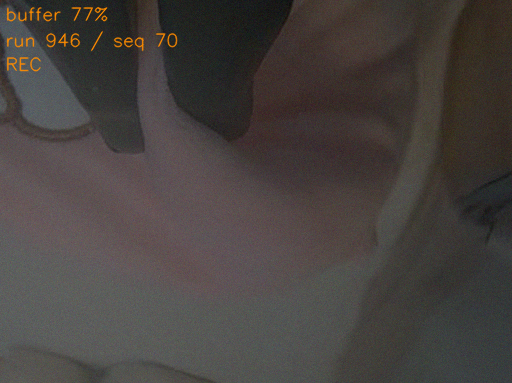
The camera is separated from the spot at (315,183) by 11 cm.
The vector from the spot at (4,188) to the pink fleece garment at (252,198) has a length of 8 cm.
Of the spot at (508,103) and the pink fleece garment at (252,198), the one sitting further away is the spot at (508,103).
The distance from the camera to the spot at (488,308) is 37 cm.
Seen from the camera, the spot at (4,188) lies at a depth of 14 cm.
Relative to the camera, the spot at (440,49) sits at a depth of 33 cm.
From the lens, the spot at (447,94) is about 36 cm away.
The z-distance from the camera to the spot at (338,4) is 12 cm.
